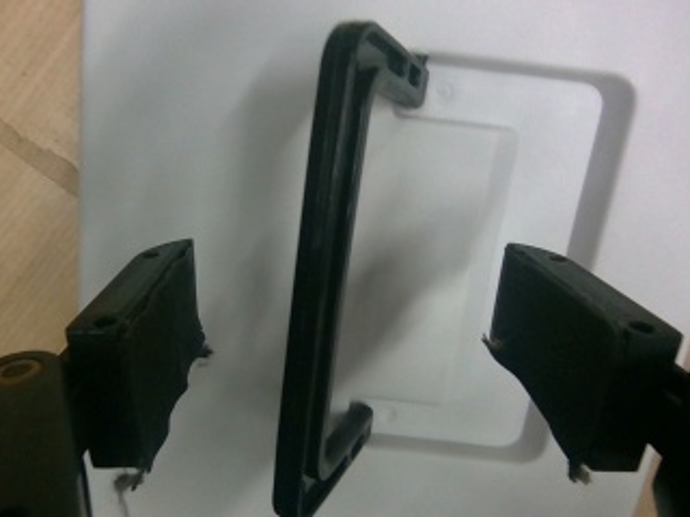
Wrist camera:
Query: If I'm looking through this camera, how far away is the handle near (322, 313)? Report lengths in centimetres. Reply in plain English.
Result: Roughly 9.4 centimetres.
Query: If I'm looking through this camera, how far away is the lid near (171, 130)? Report lengths in centimetres. Reply in plain English.
Result: Roughly 12.7 centimetres.
Query: If I'm looking through this camera, how far away is the point at (497, 154)? Report lengths in centimetres. Reply in plain English.
Result: Roughly 13.4 centimetres.
Query: If I'm looking through this camera, how far away is the point at (292, 416)? Report lengths in centimetres. Reply in plain English.
Result: Roughly 9.8 centimetres.
Query: If I'm looking through this camera, how far away is the point at (428, 477)? Report lengths in centimetres. Reply in plain English.
Result: Roughly 15.2 centimetres.
